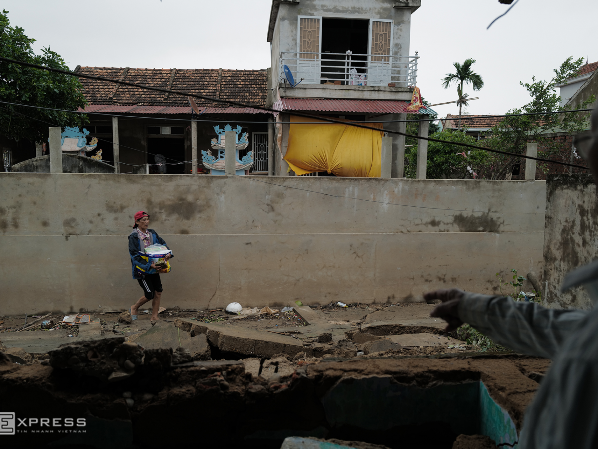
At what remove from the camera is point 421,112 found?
41.0ft

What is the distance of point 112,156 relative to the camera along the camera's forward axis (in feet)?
46.8

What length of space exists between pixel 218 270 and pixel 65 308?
2745 mm

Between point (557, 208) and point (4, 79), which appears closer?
point (557, 208)

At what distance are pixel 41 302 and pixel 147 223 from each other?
98.8 inches

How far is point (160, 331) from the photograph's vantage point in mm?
5555

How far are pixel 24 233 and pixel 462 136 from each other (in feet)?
42.9

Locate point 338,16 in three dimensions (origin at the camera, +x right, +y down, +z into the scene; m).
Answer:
(1.18, -6.30, 12.68)

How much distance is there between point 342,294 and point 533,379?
5.18 m

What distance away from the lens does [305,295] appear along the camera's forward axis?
26.9 ft

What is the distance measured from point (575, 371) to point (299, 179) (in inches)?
290

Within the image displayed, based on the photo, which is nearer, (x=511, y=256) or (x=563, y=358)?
(x=563, y=358)

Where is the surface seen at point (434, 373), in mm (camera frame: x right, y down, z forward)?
(1051, 1159, 3270)

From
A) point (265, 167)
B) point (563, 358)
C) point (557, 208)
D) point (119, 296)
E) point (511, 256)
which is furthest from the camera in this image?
point (265, 167)

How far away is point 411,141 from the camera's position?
20286 millimetres

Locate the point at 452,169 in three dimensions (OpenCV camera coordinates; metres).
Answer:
(5.03, -1.81, 13.77)

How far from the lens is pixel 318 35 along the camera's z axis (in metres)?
12.7

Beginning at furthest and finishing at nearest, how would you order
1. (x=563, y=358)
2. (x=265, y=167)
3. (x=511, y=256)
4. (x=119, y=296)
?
1. (x=265, y=167)
2. (x=511, y=256)
3. (x=119, y=296)
4. (x=563, y=358)

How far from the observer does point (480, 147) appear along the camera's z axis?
17.3 ft

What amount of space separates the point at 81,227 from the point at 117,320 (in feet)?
5.74

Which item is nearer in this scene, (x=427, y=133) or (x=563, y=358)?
(x=563, y=358)

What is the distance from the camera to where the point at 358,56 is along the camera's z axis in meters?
14.5

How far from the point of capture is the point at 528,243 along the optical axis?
891 cm
